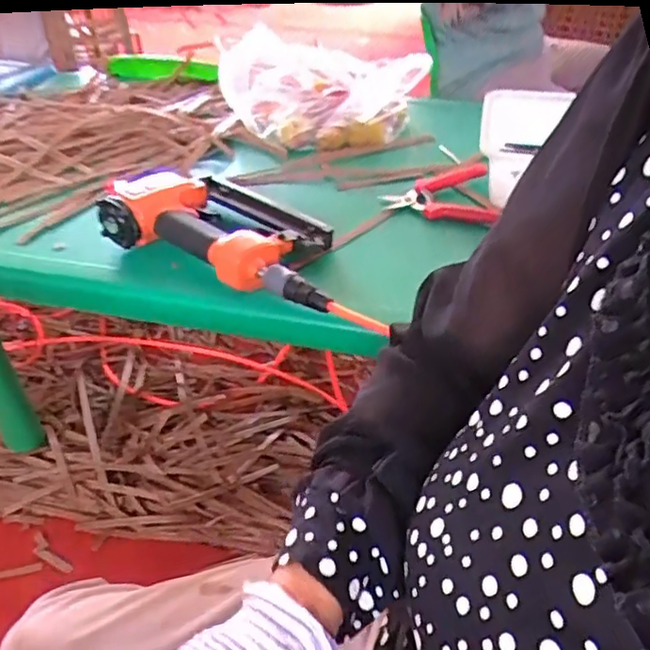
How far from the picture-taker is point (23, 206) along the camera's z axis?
0.733 m

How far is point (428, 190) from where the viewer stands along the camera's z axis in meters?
0.733

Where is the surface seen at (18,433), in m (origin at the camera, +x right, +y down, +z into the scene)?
(-0.500, 0.176, 0.997)

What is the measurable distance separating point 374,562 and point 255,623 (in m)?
0.065

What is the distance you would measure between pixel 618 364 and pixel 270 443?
2.899 feet

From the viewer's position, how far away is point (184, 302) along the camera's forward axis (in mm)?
616

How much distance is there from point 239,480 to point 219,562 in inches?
4.86

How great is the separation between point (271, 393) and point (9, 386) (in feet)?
1.399

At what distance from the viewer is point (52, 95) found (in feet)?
3.035

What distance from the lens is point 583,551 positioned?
183mm

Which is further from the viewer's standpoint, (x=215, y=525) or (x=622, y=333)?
(x=215, y=525)

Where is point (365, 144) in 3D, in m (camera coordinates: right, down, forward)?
(0.054, -0.242, 0.819)

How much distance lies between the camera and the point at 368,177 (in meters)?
0.764

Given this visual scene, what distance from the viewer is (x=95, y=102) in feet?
2.845

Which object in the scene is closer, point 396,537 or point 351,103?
point 396,537

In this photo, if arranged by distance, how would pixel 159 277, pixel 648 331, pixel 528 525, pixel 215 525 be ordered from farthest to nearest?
pixel 215 525, pixel 159 277, pixel 528 525, pixel 648 331

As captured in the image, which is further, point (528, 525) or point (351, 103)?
point (351, 103)

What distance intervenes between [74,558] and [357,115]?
29.75 inches

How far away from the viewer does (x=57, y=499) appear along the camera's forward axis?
95.6 centimetres

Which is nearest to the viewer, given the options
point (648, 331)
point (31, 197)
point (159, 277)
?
point (648, 331)

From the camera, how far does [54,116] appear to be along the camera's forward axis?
2.778 feet

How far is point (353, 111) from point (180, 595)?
0.617 meters

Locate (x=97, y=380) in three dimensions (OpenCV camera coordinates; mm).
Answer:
(-426, 104, 1146)
